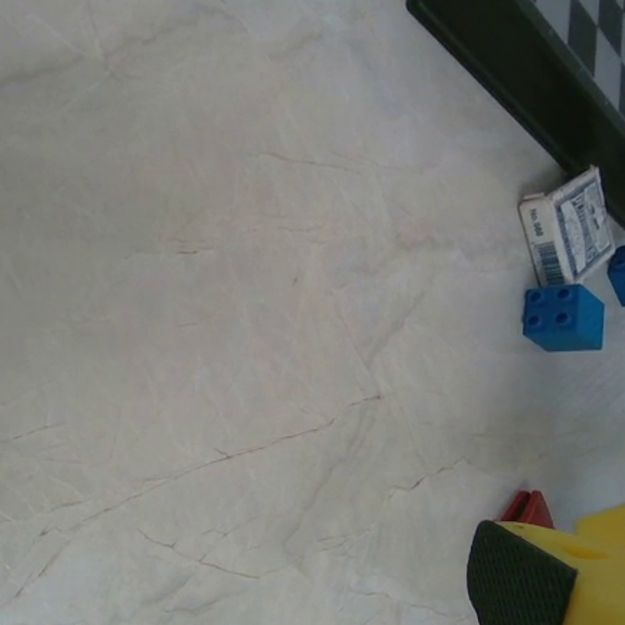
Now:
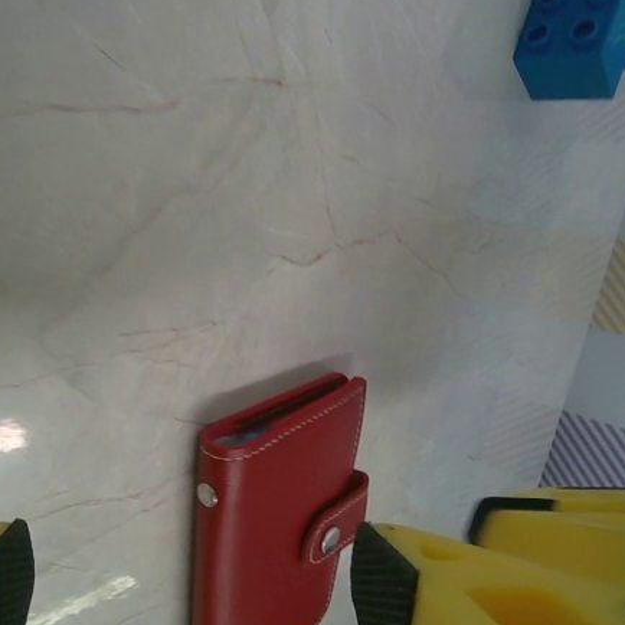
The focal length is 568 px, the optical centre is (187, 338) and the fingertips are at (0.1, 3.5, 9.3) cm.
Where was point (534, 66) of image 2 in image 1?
[540, 337]
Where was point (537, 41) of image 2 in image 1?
[535, 324]
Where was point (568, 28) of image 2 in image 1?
[551, 317]
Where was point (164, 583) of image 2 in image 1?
out of view
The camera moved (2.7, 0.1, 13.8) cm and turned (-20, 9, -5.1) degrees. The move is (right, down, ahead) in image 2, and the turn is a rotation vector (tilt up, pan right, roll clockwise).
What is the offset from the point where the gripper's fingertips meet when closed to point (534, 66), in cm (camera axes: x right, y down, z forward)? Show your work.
Match in image 1: (540, 337)
Lens distortion: small
Corrected for the turn = (540, 337) rotated by (20, -9, 5.1) degrees = (448, 166)
Disparity in y = 166 - 66 = 100 px
Pixels from centre = 166 - 338 = -172 px
Depth = (focal length * move down - pixels from centre * move ahead) / disparity = (568 * 0.1 - (-172) * 13.8) / 100 = (56.8 - (-2373.6)) / 100 = 2430.4 / 100 = 24.3 cm
Right of the camera ≈ 15.1 cm
Down from the camera ≈ -11.8 cm
Offset = (right, down, depth) - fingertips = (15.1, -11.8, 24.3) - (0.1, 3.5, 9.3) = (15.0, -15.3, 15.0) cm
Is that point where the fingertips would close? no
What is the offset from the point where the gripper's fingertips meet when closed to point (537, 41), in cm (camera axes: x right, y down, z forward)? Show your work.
Match in image 1: (535, 324)
Lens distortion: small
Corrected for the turn = (535, 324) rotated by (20, -9, 5.1) degrees = (447, 153)
Disparity in y = 153 - 41 = 112 px
Pixels from centre = 153 - 338 = -185 px
Depth = (focal length * move down - pixels from centre * move ahead) / disparity = (568 * 0.1 - (-185) * 13.8) / 112 = (56.8 - (-2553)) / 112 = 2609.8 / 112 = 23.3 cm
Right of the camera ≈ 14.6 cm
Down from the camera ≈ -12.4 cm
Offset = (right, down, depth) - fingertips = (14.6, -12.4, 23.3) - (0.1, 3.5, 9.3) = (14.5, -15.9, 14.0) cm
Is that point where the fingertips would close? no
